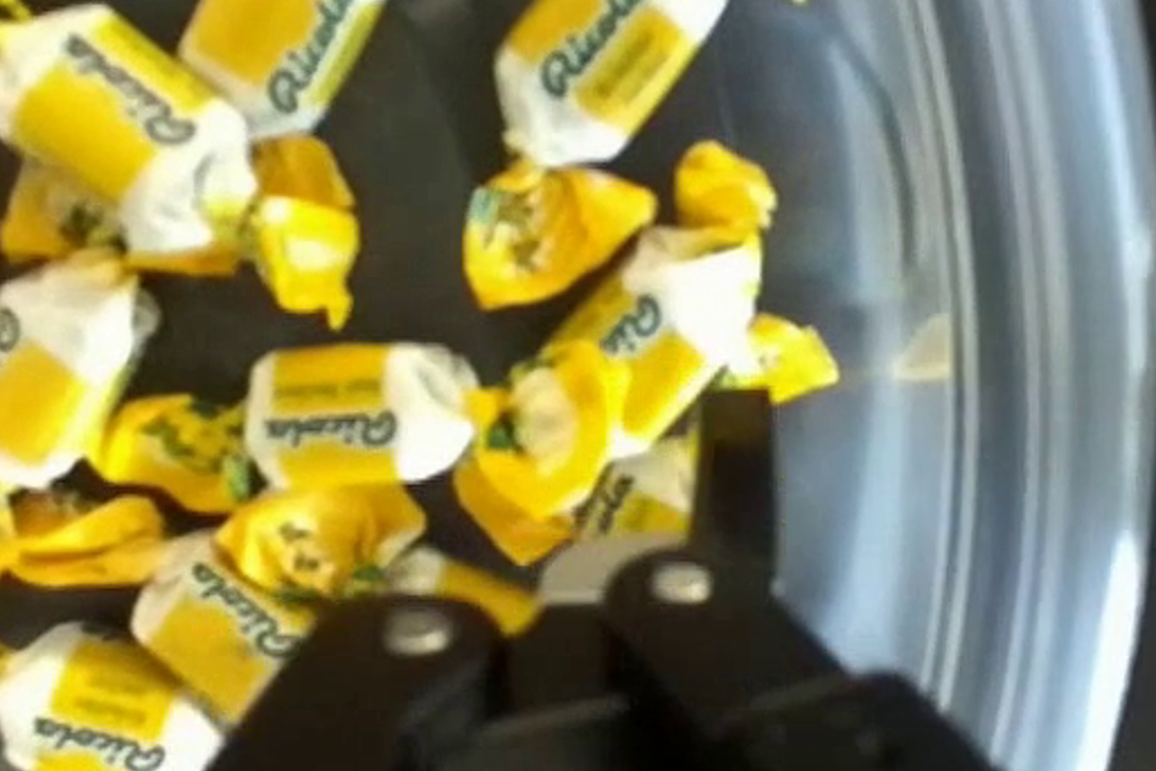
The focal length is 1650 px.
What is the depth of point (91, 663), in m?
0.187
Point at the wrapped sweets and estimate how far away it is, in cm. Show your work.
Position in the image: (111, 120)
Opposite edges: (120, 232), (211, 90)
Size in the image = √((211 − 120)² + (232 − 90)²) = 169 px
Actual size ≈ 1.7 cm
Distance from the camera = focal length × actual size ÷ size in the image = 1650 × 1.7 ÷ 169 = 16.6 cm
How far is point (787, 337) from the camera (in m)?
0.185
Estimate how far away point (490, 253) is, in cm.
17.8
